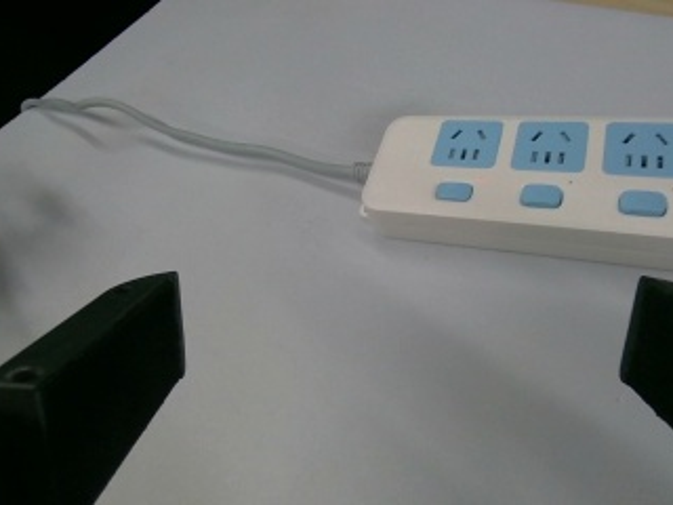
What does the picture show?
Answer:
A white power strip with blue sockets and switches lies on a pale surface, with its cord trailing to the left and dark gripper fingers at the lower edges.
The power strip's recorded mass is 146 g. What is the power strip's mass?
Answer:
The power strip's mass is 146 g.
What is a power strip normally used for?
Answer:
It is used to plug several electrical devices into one wall outlet.
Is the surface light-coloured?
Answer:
Yes, it is.
Depth to the spot at x=409, y=137, please. (Unit: millimetres) No need to be exact.
Answer:
253 mm
How far is the strip at x=552, y=190 from where the picture was taken, in millimetres? No need to be exact.
Answer:
204 mm
